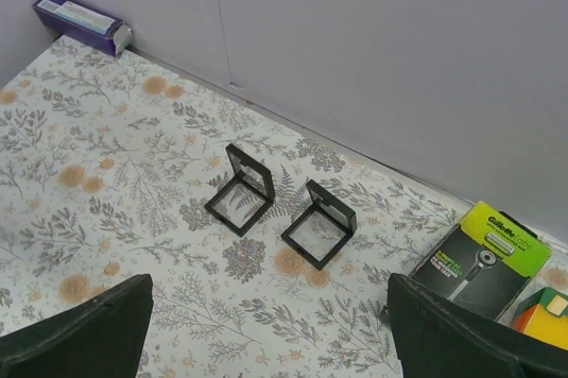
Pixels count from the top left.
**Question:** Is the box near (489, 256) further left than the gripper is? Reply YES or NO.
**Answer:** NO.

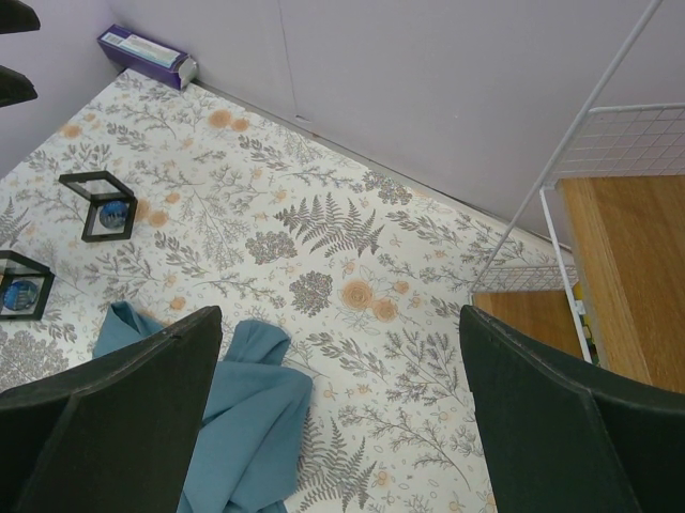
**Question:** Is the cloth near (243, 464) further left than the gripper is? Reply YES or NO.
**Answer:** YES.

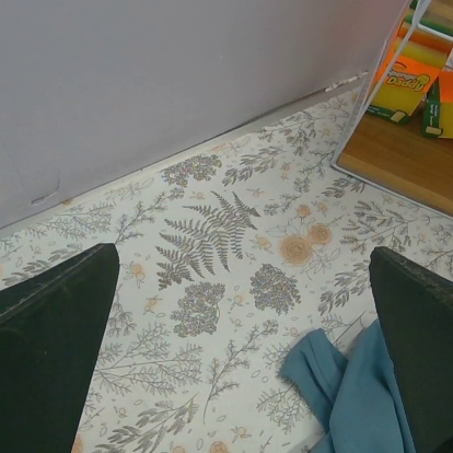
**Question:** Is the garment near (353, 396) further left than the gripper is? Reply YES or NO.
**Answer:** NO.

